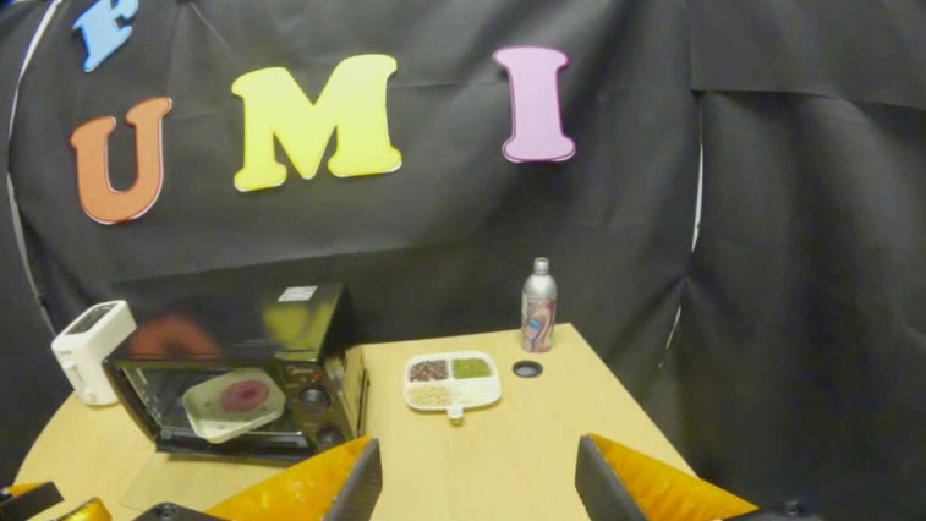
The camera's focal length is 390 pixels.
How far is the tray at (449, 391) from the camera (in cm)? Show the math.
Real size ~ 16.0 cm
Edges: (403, 386), (500, 386)
Size in the image = 500 - 403 = 97 px
Depth = focal length * real size / size in the image = 390 * 16.0 / 97 = 64.3 cm
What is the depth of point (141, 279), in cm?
65.3
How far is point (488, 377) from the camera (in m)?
0.631
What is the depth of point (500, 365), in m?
0.691
